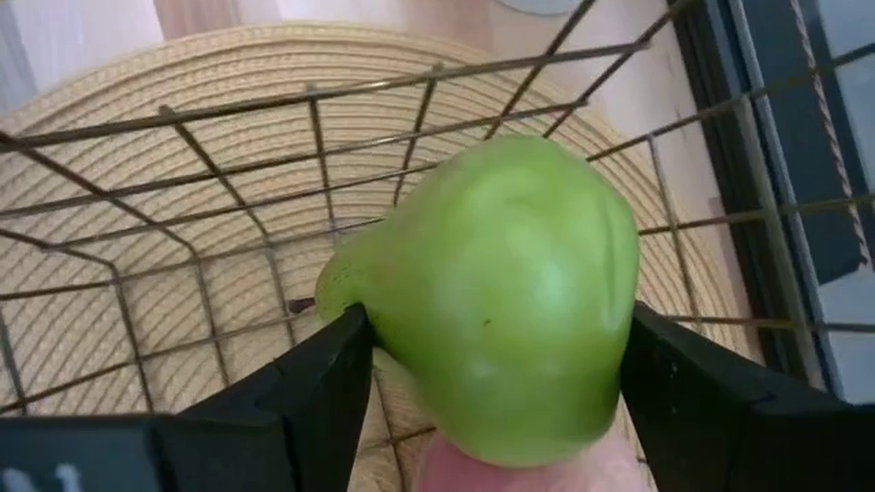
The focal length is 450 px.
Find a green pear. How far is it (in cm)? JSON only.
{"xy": [499, 286], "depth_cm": 7.9}
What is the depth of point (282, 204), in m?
0.170
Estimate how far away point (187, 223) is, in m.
0.161
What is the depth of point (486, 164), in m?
0.087
